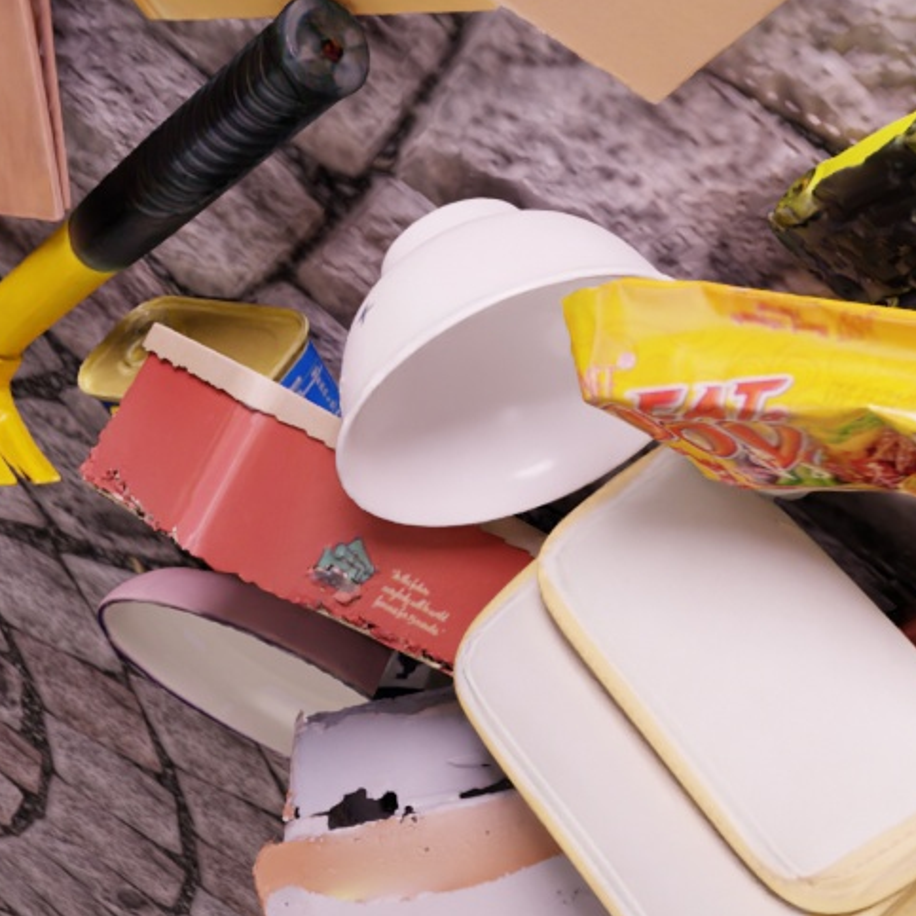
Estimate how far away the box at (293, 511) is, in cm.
60.9
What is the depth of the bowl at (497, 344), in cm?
53.1
